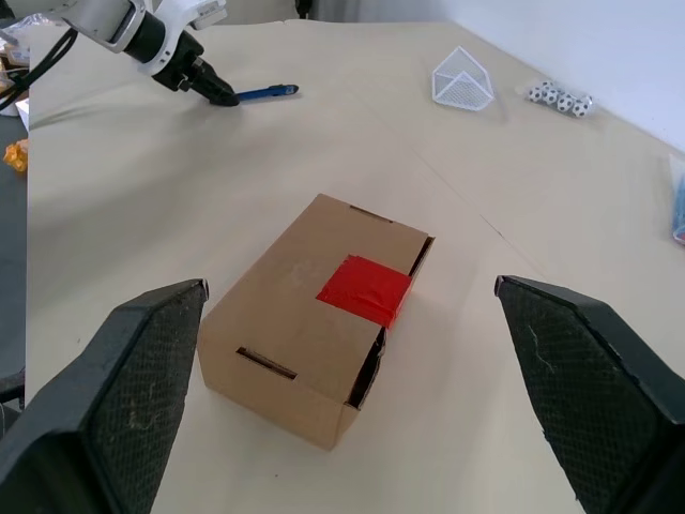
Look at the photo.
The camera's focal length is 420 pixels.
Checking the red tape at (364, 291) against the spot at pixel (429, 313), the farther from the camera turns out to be the spot at pixel (429, 313).
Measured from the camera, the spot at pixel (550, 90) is 64.8 centimeters away.
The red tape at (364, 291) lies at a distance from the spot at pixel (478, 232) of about 19.4 centimeters.
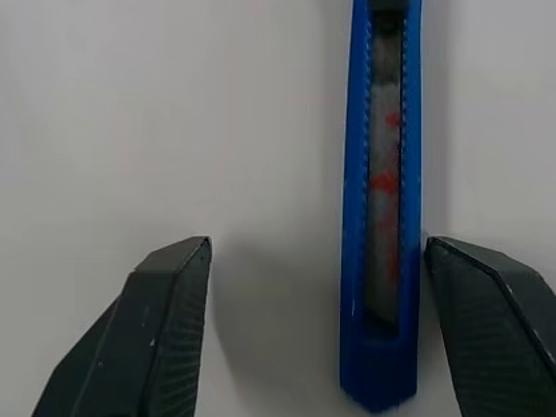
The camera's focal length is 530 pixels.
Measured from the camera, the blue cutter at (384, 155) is 10.2 centimeters away.
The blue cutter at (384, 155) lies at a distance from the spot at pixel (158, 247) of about 5.0 centimeters.
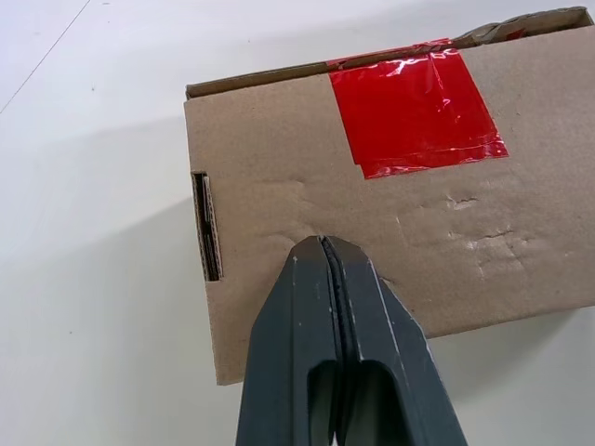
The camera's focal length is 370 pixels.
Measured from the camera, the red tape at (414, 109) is 11.4 centimeters away.
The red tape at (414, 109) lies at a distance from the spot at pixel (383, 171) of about 2.4 centimeters.
